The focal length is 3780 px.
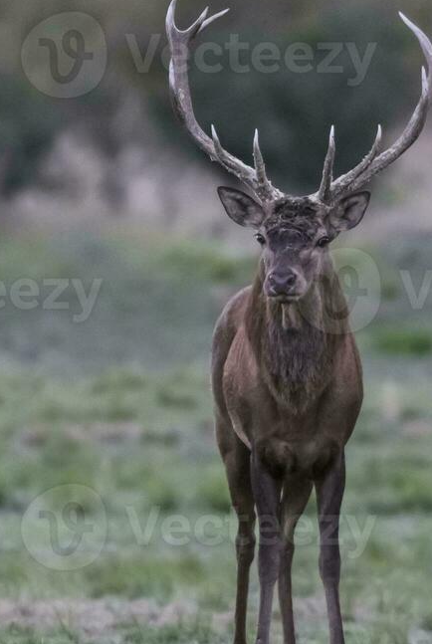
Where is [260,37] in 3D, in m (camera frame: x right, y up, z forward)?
(0.90, 5.82, 77.28)

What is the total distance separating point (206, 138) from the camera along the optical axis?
2059 centimetres

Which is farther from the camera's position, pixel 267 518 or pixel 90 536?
pixel 90 536

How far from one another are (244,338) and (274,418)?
818 mm

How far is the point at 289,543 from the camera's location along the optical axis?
63.7 feet

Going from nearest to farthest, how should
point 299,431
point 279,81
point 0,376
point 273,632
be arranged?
1. point 299,431
2. point 273,632
3. point 0,376
4. point 279,81

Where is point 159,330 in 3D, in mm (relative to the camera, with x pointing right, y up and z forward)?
(-826, -132, 55605)

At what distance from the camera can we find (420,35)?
824 inches

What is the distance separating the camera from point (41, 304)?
185ft

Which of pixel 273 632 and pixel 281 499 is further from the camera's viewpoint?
pixel 273 632

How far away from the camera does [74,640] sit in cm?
2139

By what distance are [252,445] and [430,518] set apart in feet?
46.3

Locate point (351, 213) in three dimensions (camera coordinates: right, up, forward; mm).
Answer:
(694, 555, 19336)

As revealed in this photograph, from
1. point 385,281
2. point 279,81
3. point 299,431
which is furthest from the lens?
point 279,81

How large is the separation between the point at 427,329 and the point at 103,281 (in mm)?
9106

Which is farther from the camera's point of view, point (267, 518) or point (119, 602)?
point (119, 602)

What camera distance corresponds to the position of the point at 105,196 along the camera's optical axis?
76765mm

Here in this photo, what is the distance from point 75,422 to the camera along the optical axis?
40.8m

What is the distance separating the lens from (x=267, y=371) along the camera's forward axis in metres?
18.8

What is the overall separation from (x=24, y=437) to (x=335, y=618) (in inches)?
814

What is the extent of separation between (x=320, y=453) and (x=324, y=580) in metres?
0.66

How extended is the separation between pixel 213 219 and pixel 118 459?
114ft

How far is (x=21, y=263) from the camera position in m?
62.9
